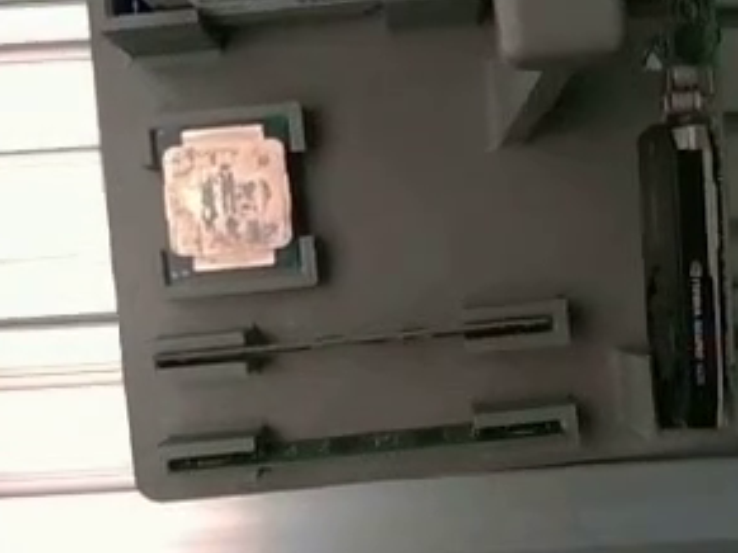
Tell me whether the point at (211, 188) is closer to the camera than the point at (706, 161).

Nope.

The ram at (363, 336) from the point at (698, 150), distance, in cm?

Roughly 12.6 cm.

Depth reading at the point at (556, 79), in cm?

Roughly 25.0 cm.

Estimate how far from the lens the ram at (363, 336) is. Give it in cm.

Roughly 33.9 cm.

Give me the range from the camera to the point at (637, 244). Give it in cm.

Roughly 35.4 cm.

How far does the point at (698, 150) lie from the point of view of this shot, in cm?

Roughly 28.1 cm.

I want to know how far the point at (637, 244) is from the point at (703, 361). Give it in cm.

Roughly 8.0 cm.

